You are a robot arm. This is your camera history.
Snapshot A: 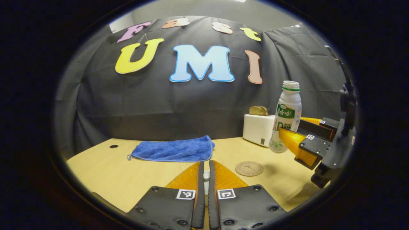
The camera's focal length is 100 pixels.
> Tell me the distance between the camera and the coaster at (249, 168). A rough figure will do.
0.26m
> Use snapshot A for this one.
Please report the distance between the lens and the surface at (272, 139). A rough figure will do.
0.21m
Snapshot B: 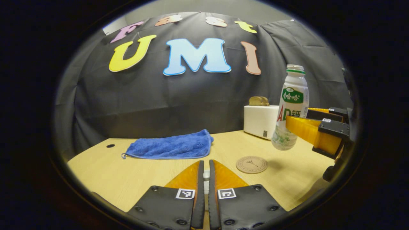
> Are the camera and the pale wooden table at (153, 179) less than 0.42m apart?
yes
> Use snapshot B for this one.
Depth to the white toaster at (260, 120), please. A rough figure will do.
0.42m
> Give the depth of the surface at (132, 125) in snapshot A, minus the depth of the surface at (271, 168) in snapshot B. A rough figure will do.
0.30m
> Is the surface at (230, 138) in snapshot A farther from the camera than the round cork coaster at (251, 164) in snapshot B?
yes
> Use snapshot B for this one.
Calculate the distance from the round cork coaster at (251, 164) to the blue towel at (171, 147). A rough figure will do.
0.29m
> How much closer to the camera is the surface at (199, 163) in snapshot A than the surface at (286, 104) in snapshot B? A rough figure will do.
0.02m
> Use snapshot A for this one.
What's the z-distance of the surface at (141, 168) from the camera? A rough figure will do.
0.25m
